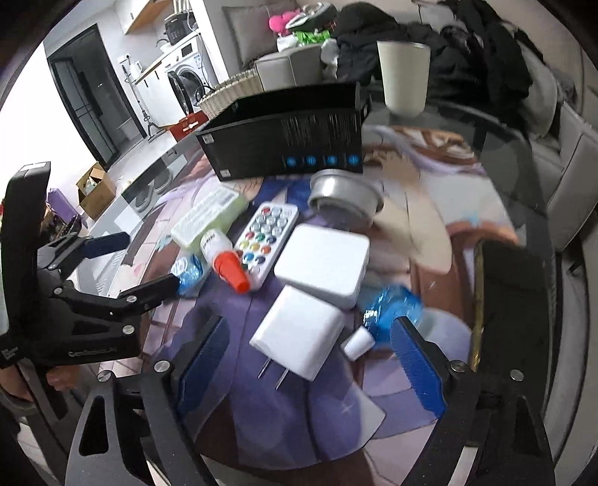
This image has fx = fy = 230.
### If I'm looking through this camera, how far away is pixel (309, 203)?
166 mm

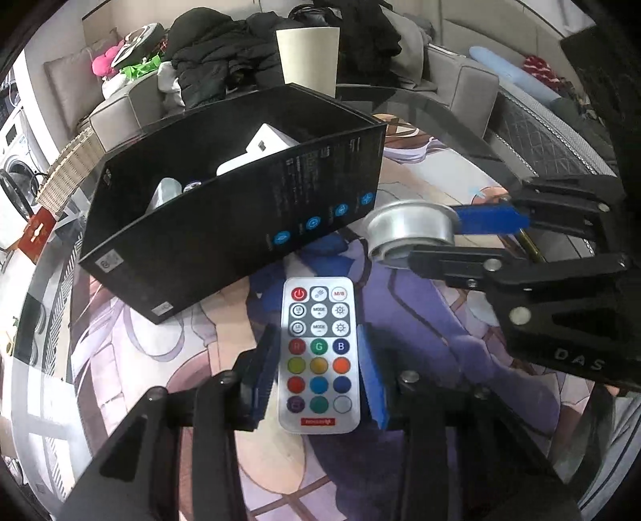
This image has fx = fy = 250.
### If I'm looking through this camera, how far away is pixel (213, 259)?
125 mm

